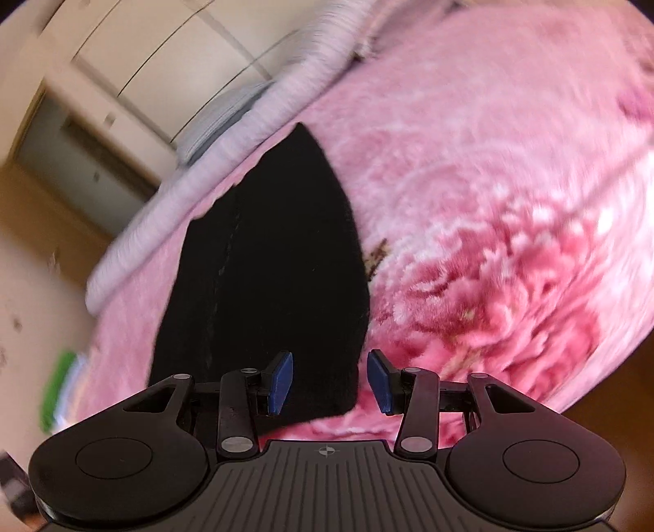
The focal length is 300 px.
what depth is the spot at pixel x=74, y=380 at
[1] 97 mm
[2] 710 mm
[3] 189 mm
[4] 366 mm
[2] 710 mm
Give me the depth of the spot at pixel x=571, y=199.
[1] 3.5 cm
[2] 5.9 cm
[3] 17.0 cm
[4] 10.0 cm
[3] 17.0 cm
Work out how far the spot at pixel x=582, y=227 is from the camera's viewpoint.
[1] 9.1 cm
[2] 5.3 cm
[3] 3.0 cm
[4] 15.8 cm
[4] 15.8 cm
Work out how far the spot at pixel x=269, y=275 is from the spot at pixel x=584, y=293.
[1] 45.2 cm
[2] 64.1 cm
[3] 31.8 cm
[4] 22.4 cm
[3] 31.8 cm
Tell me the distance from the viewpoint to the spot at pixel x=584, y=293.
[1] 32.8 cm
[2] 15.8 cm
[2] 15.8 cm
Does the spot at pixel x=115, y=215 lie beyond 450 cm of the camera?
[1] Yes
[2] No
[2] No
